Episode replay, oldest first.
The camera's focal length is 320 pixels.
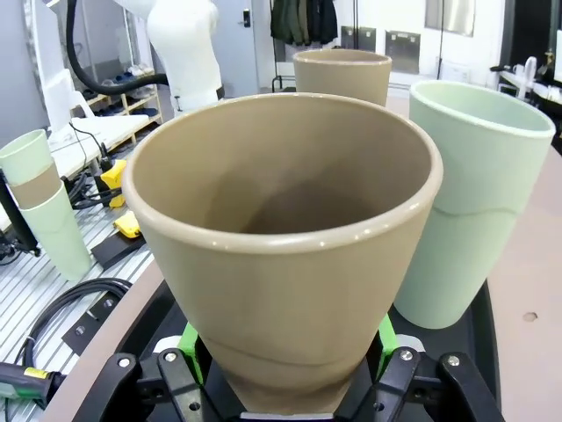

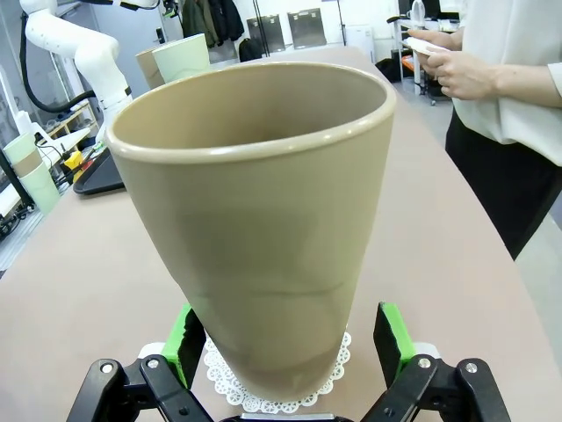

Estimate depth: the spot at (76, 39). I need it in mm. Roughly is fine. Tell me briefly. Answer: Looks like 690 millimeters.
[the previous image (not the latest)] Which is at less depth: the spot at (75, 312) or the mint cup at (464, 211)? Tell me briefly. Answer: I'd say the mint cup at (464, 211).
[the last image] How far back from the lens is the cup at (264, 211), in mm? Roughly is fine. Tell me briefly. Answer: Maybe 65 millimeters.
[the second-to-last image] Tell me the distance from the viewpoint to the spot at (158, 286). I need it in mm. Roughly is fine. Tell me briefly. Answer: Maybe 245 millimeters.
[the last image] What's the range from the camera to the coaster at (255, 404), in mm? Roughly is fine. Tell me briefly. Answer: 167 millimeters or so.
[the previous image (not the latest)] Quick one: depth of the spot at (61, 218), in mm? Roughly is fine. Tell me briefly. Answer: Somewhere near 406 millimeters.
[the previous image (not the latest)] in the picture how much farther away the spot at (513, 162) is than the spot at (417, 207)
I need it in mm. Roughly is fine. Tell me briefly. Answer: Around 56 millimeters deeper.
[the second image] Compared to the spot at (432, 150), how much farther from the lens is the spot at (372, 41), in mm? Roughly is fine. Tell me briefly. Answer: Close to 3201 millimeters.
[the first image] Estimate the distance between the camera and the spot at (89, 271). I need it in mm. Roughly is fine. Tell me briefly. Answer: 482 millimeters or so.
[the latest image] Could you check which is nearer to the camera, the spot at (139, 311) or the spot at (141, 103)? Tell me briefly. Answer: Looks like the spot at (141, 103).
